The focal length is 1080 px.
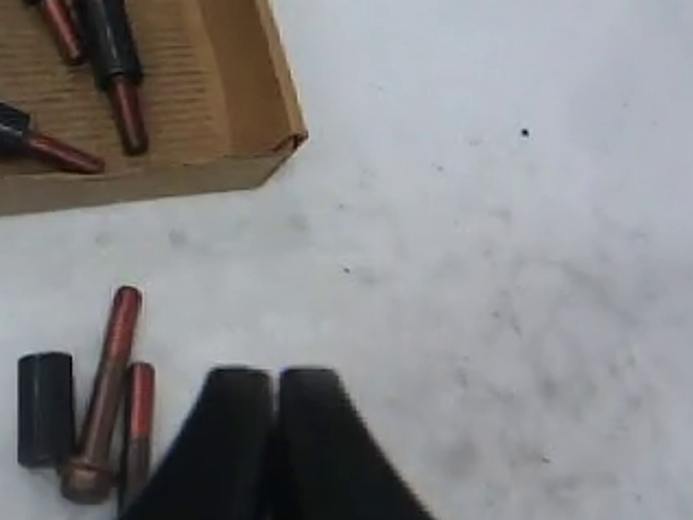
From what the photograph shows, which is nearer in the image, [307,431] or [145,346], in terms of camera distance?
[307,431]

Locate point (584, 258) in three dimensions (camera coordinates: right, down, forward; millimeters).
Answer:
(101, -1, 474)

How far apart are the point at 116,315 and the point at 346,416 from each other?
0.896 ft

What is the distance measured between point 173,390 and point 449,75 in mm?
197

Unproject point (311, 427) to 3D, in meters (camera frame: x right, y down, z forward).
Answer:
(-0.003, 0.015, 0.101)

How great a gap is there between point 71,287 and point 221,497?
297 mm

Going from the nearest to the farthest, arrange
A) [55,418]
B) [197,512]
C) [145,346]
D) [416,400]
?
[197,512], [55,418], [145,346], [416,400]

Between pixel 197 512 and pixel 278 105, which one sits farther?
pixel 278 105

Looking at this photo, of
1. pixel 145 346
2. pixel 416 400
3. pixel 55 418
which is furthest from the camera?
pixel 416 400

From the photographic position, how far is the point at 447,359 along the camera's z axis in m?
0.43

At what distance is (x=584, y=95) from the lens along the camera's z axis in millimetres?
511

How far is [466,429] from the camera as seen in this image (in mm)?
418

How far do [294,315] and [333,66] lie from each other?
11.6 centimetres

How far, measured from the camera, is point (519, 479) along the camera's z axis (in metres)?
0.42

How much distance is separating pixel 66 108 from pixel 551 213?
21.3 centimetres

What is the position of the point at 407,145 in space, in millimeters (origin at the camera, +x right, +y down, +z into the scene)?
(26, -49, 457)

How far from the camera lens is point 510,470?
0.42m

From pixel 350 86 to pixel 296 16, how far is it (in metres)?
0.04

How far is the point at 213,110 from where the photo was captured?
0.42 m

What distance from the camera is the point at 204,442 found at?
0.319 feet

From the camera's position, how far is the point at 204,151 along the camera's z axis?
0.41 meters

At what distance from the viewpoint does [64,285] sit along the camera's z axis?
372 millimetres

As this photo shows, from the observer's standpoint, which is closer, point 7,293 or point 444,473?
point 7,293
